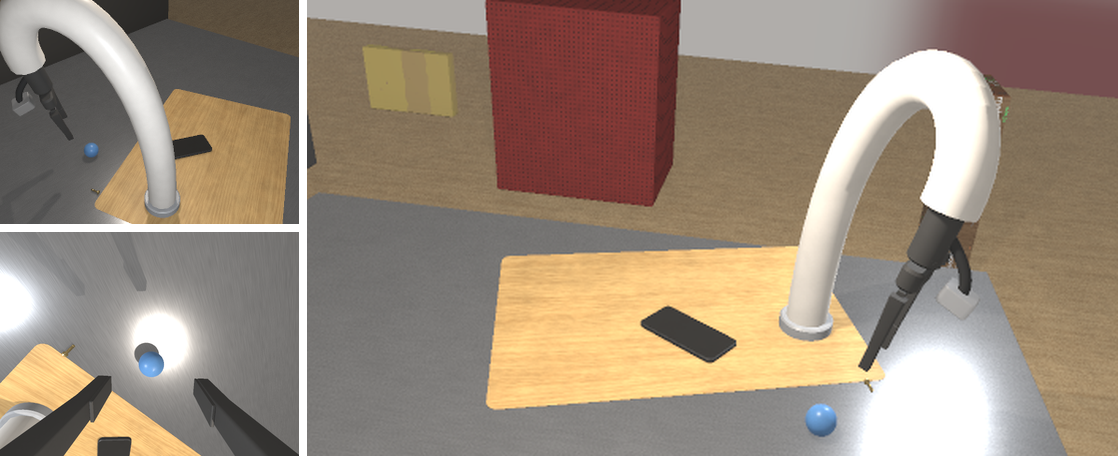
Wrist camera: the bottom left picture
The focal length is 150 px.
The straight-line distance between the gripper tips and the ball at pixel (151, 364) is 10.7 cm.
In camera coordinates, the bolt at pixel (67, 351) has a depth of 23.4 cm.
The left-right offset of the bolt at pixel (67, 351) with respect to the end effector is 13.7 cm left.
